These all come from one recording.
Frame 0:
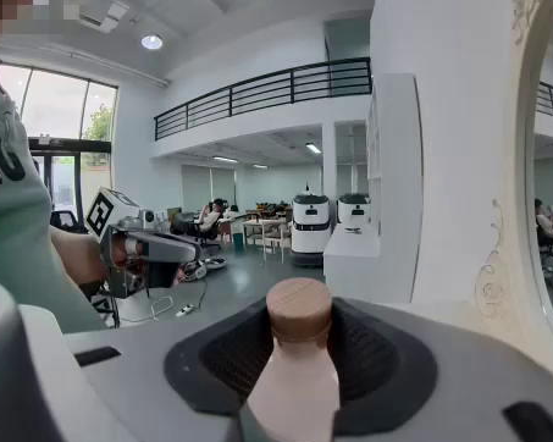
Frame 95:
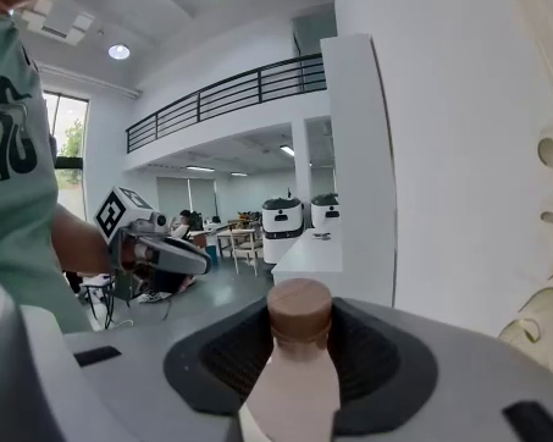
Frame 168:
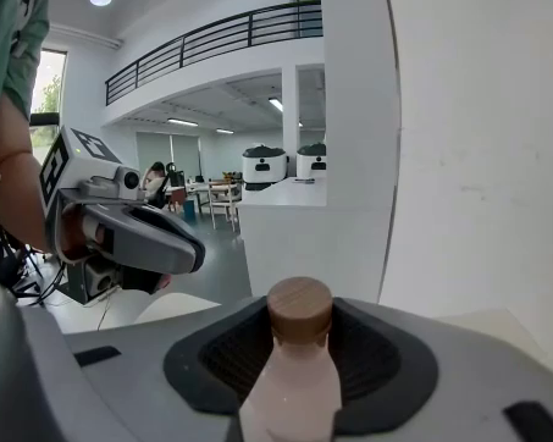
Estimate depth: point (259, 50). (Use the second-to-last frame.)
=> 3.10 metres
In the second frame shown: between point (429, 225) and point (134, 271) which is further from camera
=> point (429, 225)
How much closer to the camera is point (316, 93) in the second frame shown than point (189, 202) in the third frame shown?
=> 0.62 metres
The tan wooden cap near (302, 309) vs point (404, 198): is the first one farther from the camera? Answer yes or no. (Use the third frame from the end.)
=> no
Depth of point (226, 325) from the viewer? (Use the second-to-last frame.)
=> 0.08 metres
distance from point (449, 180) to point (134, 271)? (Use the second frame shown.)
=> 0.61 metres
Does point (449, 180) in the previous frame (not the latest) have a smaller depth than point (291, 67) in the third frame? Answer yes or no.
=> yes
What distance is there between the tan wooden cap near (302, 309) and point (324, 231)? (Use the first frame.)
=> 2.66 metres
